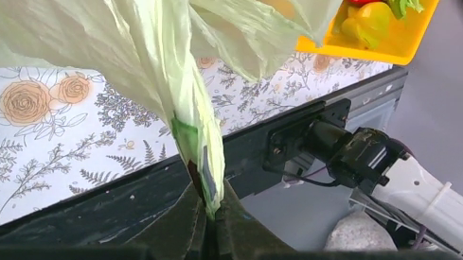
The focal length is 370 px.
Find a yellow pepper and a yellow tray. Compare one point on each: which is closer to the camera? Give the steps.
Yellow pepper: at (366, 25), depth ~ 49.3 cm
Yellow tray: at (396, 50), depth ~ 57.5 cm
Compare the depths: 49.3 < 57.5
Closer to the camera: yellow pepper
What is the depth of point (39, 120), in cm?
31.9
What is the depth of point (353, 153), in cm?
51.5
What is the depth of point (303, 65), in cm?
52.2
